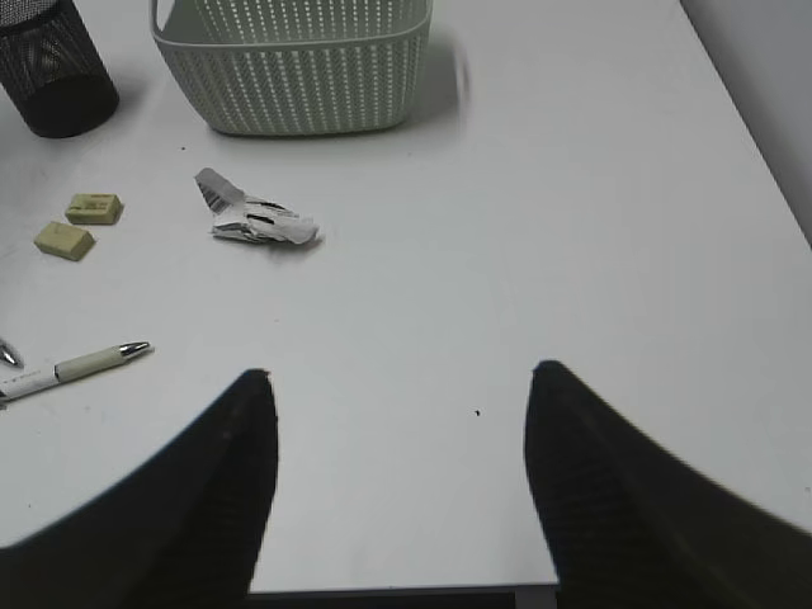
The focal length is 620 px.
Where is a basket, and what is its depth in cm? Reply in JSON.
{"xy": [260, 66], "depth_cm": 44.7}
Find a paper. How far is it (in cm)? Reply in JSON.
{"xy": [249, 218], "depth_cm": 43.5}
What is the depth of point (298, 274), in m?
0.427
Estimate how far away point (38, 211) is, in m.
0.474
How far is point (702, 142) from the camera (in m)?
0.487
